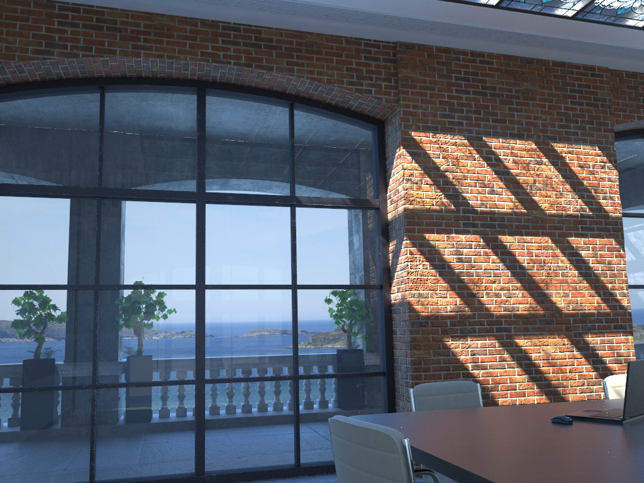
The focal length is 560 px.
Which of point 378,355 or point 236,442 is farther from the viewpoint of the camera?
point 378,355

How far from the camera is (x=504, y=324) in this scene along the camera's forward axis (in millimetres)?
5220

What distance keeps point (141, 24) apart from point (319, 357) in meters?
3.30

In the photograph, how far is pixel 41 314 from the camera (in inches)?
183

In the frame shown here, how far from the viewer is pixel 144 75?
500 cm

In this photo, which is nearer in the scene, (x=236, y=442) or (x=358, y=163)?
(x=236, y=442)

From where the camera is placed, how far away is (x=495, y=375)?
5.13 metres

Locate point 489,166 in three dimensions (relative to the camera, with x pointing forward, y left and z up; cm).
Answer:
(540, -162, 94)

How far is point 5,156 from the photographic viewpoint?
4.72 meters

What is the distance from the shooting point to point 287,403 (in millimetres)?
5076

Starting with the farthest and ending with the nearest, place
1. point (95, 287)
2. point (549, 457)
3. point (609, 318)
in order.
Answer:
point (609, 318) > point (95, 287) > point (549, 457)

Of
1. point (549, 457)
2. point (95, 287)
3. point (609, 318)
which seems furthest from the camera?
point (609, 318)

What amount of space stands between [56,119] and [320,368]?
3226mm

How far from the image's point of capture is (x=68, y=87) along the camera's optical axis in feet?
15.9

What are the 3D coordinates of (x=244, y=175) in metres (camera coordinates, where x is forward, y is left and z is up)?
(5.24, 0.73, 0.83)

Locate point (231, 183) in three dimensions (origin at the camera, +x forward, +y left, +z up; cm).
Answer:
(520, 85, 75)

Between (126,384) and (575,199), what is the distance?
15.1 ft

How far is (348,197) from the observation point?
5.49 meters

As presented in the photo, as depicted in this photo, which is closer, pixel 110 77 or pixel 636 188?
pixel 110 77

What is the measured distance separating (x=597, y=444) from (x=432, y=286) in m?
3.03

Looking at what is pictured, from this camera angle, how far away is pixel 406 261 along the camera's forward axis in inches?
198

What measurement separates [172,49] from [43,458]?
3.54 meters

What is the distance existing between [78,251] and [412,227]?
2.94m
